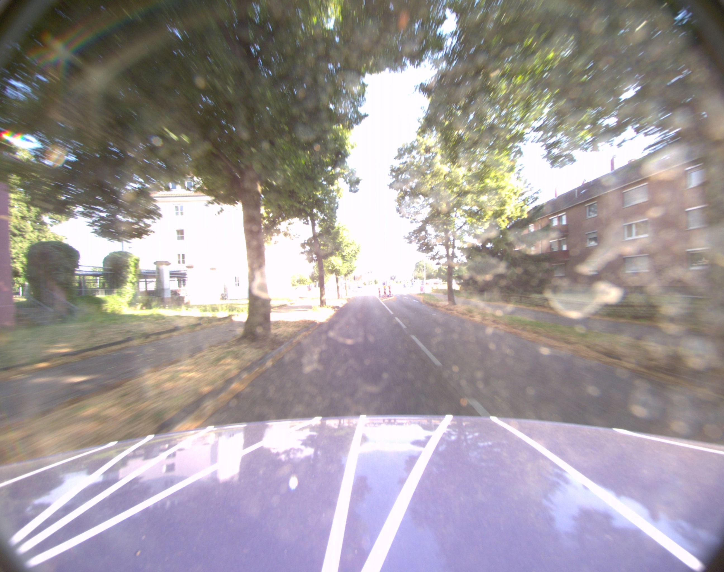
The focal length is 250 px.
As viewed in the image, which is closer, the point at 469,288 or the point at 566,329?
the point at 566,329

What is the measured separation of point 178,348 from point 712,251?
35.9ft

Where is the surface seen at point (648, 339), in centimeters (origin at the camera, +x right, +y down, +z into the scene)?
(743, 133, 664)

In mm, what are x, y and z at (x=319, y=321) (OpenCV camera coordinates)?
(-2058, 1534, 11851)

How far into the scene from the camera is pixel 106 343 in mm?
7704

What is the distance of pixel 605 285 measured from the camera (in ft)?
76.5

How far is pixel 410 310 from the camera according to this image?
660 inches

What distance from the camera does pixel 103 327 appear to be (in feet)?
34.7

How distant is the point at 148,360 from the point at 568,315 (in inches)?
597

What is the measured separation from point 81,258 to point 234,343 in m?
13.0

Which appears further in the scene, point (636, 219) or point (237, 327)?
point (636, 219)

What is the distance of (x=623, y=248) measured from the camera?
2158 centimetres

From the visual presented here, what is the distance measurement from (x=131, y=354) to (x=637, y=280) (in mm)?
31511

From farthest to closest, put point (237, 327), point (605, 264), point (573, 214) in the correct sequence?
point (573, 214) → point (605, 264) → point (237, 327)

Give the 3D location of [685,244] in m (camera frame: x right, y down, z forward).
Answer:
(22.06, -3.01, 17.42)

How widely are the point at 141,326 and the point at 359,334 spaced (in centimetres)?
942

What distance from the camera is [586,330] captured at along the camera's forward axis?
8.12 metres

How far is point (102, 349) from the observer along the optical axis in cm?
704

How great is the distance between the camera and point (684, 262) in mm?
17501

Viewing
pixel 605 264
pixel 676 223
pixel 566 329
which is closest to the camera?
pixel 566 329

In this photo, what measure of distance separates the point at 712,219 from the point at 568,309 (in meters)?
9.01

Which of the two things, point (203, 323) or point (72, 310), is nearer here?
point (203, 323)

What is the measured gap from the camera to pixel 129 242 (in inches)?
343
